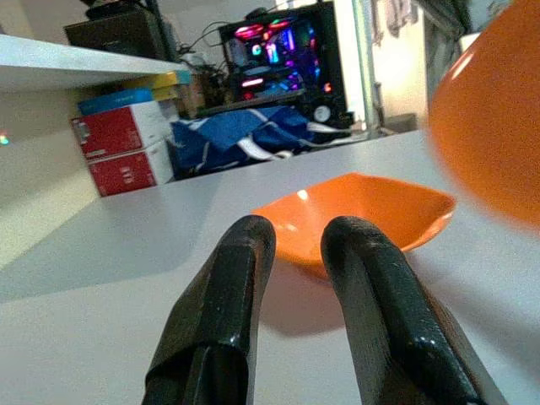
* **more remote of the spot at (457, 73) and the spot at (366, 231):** the spot at (457, 73)
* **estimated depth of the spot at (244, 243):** 7.9 centimetres
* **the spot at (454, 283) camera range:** 28.7 centimetres
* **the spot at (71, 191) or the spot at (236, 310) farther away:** the spot at (71, 191)
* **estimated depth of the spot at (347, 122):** 119.0 centimetres
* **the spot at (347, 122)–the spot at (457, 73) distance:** 92.7 centimetres
